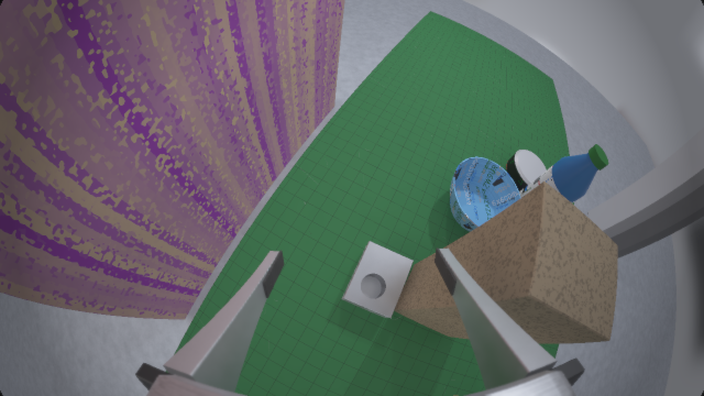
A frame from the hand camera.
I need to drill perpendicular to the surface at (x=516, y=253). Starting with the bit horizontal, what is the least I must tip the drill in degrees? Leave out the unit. 0
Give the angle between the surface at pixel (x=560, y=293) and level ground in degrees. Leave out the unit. 0
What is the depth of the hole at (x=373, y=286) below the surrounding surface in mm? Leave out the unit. 22
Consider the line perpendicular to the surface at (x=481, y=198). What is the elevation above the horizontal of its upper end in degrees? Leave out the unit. 89
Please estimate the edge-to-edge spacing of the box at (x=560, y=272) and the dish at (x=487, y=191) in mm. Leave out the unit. 63
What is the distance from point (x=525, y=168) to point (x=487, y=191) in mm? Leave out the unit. 89
